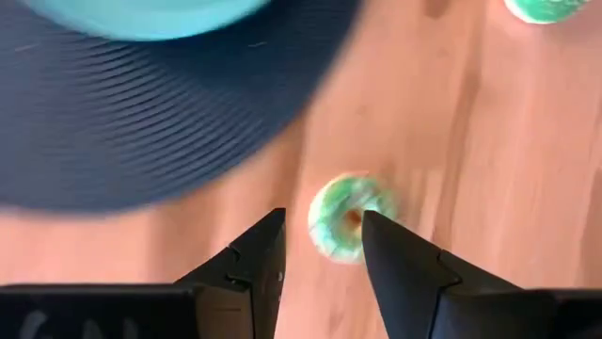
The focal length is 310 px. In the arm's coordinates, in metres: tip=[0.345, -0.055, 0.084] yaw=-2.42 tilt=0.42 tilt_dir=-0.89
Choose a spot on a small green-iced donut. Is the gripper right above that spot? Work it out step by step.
Small green-iced donut: at (350, 217)
Going straight down, the gripper lands at: (318, 212)
Offset right in the image ≈ 0.020 m
Offset up in the image ≈ -0.003 m
Image right, in the arm's axes = (cos(yaw), sin(yaw)) = (cos(-2.42), sin(-2.42)) = (-0.751, -0.661)
Image up, in the arm's axes = (-sin(yaw), cos(yaw)) = (0.661, -0.751)
Move = offset right · image right + offset up · image up = 0.020 · (-0.751, -0.661) + (-0.003) · (0.661, -0.751) = (-0.017, -0.011) m
Target = tip + move = (0.345, -0.055) + (-0.017, -0.011) = (0.328, -0.066) m
Length of the move = √((-0.017)² + (-0.011)²) = 0.02025 m
Lined up (within 0.02 m)? 0.02025 ≥ 0.02, so no
